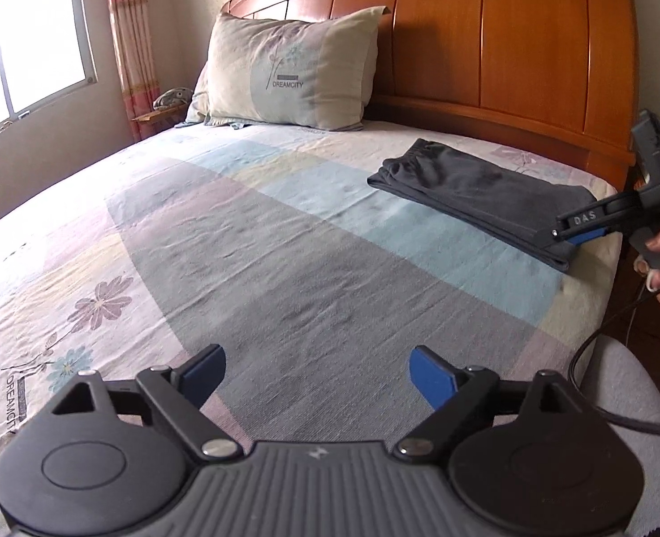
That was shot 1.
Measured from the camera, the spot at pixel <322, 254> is 35.3 cm away.
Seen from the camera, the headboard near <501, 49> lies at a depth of 57.1 cm.
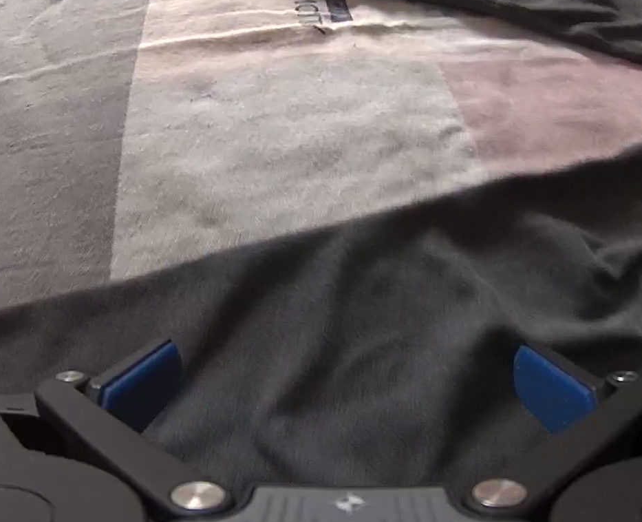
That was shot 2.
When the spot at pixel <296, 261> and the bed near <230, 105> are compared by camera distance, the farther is the bed near <230, 105>.
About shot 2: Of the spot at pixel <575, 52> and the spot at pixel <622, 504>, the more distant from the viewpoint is the spot at pixel <575, 52>.
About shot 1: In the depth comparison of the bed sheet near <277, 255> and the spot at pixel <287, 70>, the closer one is the bed sheet near <277, 255>.
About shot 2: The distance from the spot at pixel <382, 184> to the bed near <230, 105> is 8.9 cm.
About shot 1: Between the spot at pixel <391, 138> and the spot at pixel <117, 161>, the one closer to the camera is the spot at pixel <391, 138>.
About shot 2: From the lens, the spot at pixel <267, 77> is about 25.9 cm away.
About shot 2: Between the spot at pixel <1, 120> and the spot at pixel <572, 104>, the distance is 32.8 cm.
